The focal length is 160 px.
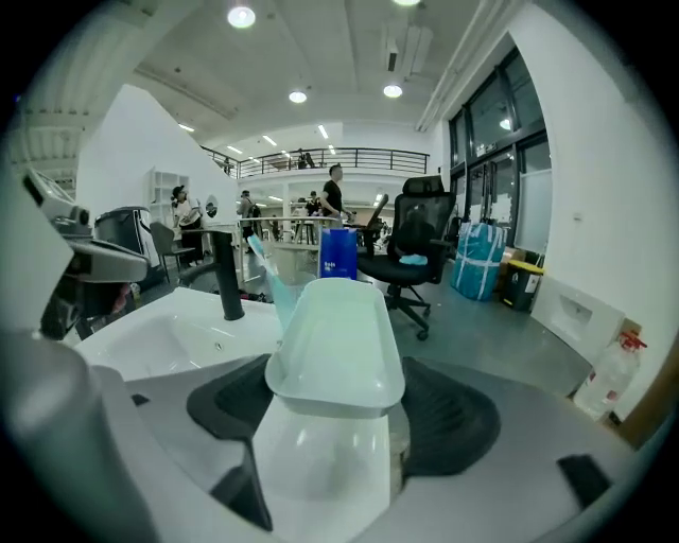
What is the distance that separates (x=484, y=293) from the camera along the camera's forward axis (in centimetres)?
149.9

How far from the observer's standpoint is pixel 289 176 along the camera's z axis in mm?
4705

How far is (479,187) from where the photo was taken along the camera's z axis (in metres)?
2.597

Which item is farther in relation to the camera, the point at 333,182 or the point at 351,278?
the point at 333,182

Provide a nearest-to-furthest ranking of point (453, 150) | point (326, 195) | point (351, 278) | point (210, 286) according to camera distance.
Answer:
point (351, 278) < point (210, 286) < point (326, 195) < point (453, 150)

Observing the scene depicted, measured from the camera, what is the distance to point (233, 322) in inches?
11.25

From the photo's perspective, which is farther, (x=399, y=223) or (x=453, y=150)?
(x=453, y=150)

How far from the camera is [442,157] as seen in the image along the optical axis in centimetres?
344.1

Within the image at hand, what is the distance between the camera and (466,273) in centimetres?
163.6

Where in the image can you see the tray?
(337,340)

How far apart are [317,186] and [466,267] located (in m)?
5.181

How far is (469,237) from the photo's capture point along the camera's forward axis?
5.115 ft

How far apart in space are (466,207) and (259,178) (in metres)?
6.338

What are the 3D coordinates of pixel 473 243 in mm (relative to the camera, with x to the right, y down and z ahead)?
(1512, -390, 1492)

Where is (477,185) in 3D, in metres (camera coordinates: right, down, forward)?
(3.070, -2.069, 2.627)

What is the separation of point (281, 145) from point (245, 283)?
6.677m

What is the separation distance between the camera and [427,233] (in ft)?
3.578

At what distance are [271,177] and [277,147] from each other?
213.3 cm
